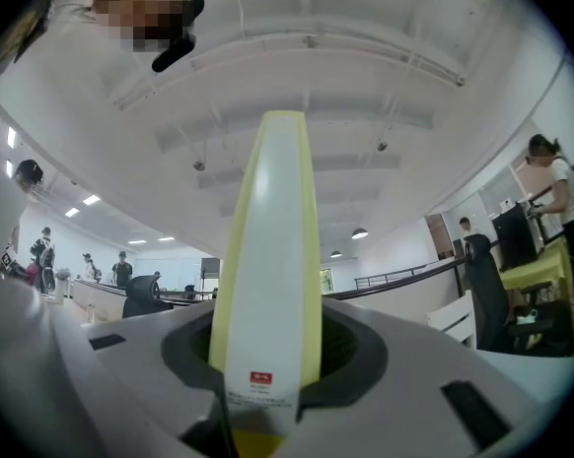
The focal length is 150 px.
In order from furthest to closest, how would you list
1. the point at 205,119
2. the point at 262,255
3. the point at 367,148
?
the point at 367,148, the point at 205,119, the point at 262,255

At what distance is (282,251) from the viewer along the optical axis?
0.069 metres

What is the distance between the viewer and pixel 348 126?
7.622 ft

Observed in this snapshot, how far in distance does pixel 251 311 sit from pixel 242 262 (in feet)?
0.074

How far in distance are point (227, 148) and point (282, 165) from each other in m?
3.141

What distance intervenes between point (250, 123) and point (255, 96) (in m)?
0.511

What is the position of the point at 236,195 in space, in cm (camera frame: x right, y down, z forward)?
(-143.8, -95.3, 401.5)

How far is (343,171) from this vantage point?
136.47 inches

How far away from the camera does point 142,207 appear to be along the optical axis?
1.948 metres

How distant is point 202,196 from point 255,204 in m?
4.364

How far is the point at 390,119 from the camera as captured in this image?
2.079 m

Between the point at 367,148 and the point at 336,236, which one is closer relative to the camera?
the point at 367,148

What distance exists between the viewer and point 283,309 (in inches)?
2.48

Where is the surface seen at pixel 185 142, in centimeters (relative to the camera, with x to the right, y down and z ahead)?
(-190.9, -165.2, 222.1)

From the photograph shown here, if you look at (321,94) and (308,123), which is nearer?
(321,94)

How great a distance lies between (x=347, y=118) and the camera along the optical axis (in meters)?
2.209

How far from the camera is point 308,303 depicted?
0.065 meters

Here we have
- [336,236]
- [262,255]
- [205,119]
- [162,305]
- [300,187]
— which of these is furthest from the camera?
[336,236]

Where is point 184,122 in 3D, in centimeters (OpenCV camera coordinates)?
(-172.6, -182.2, 187.0)

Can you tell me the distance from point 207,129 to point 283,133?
296.7 cm

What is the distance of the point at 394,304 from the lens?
625 millimetres

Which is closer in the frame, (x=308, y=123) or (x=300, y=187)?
(x=300, y=187)

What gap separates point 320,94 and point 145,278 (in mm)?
3003
